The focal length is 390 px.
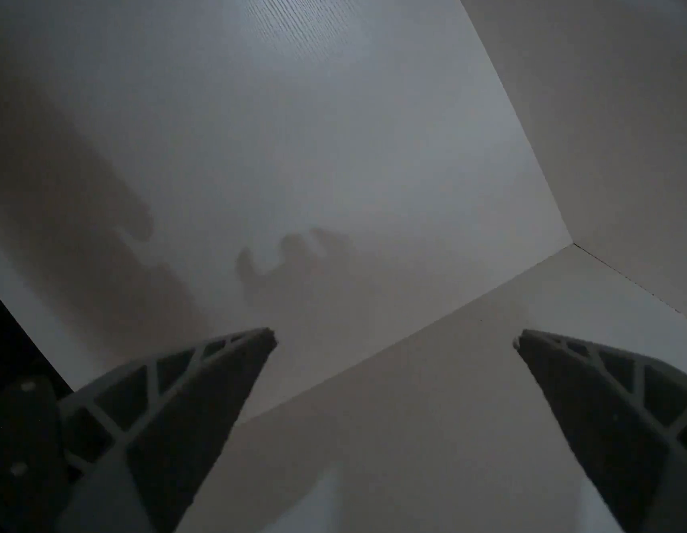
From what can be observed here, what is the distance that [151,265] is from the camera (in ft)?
1.671

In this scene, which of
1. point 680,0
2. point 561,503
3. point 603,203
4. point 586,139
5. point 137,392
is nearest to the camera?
point 137,392

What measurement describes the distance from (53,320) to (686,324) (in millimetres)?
761

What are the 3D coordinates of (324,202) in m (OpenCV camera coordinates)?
(-0.025, -0.075, 0.469)

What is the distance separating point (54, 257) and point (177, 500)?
56.2 cm

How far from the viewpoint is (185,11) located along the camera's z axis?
1.287 feet

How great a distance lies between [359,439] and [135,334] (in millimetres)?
338

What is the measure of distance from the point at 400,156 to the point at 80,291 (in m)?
0.461

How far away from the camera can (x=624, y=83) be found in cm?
20.9

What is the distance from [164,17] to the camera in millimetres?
395

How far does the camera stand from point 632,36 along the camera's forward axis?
177 millimetres

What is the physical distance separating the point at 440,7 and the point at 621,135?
25.4cm

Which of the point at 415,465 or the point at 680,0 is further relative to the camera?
the point at 415,465

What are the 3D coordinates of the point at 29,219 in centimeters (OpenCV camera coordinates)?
(-41.8, -5.4, 49.3)

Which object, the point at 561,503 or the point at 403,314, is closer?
the point at 561,503

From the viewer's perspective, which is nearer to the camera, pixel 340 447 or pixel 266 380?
pixel 340 447

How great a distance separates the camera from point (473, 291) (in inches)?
19.95

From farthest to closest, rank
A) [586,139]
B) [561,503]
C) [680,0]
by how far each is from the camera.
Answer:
[586,139], [561,503], [680,0]

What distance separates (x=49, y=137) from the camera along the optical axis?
0.451 meters

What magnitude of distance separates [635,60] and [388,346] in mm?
442

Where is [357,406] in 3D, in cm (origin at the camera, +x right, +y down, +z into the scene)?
(1.4, 17.0, 48.1)

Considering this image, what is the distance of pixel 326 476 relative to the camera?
0.414 m

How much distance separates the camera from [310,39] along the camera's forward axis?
1.311 ft
